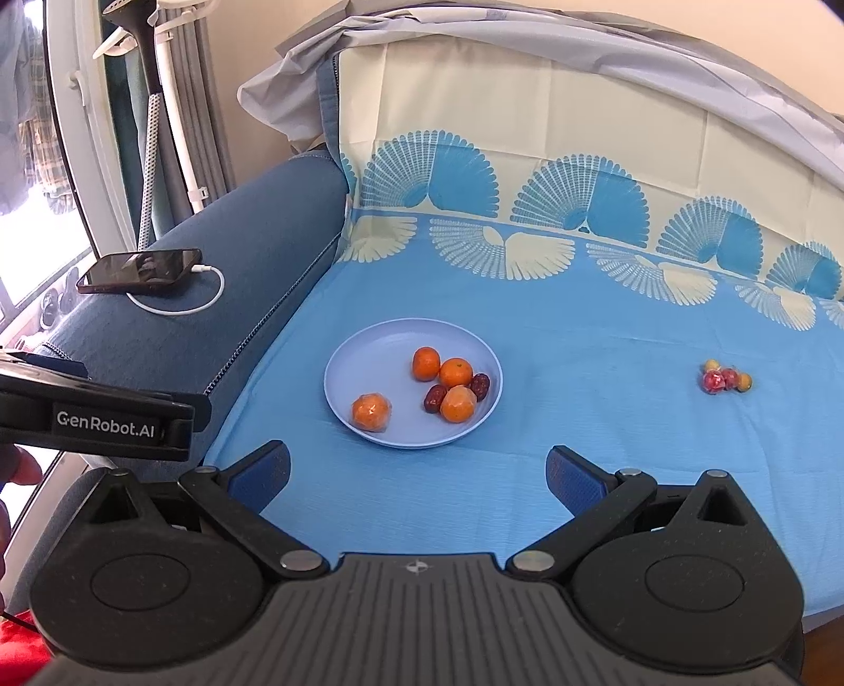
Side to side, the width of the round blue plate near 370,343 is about 7.8 inches.
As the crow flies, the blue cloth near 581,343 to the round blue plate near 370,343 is 11.0 inches.
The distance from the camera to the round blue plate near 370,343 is 19.4 inches.
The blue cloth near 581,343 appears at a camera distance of 19.7 inches.
